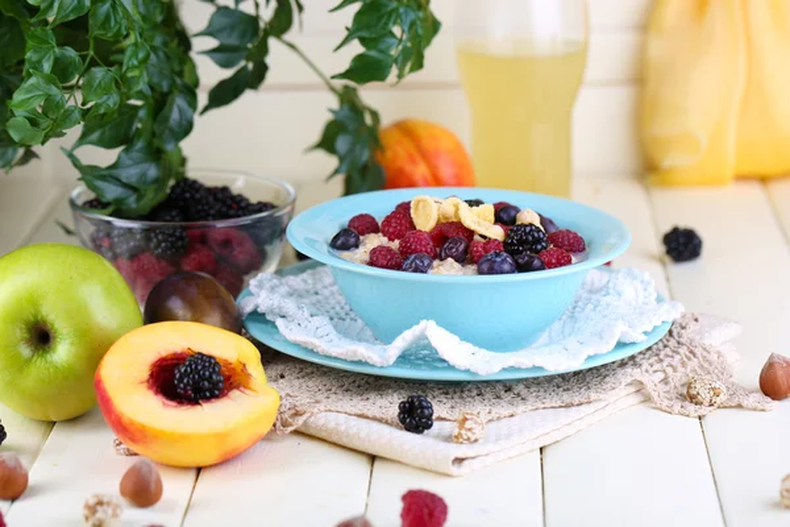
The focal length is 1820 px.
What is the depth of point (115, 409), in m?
0.756
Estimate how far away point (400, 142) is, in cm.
106.8
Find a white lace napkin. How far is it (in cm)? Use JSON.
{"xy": [553, 349], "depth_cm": 82.1}
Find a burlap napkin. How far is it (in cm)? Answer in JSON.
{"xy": [503, 402], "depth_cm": 80.4}
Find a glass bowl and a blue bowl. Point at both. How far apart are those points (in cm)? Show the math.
Glass bowl: at (202, 239), depth ≈ 92.8 cm
Blue bowl: at (458, 295), depth ≈ 80.8 cm
Offset across the image ≈ 13.0 cm
Depth offset = 92.8 − 80.8 = 12.0 cm
Straight-line distance = √(offset across the image² + depth offset²) = √(13.0² + 12.0²) = 17.7 cm
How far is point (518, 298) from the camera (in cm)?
81.3
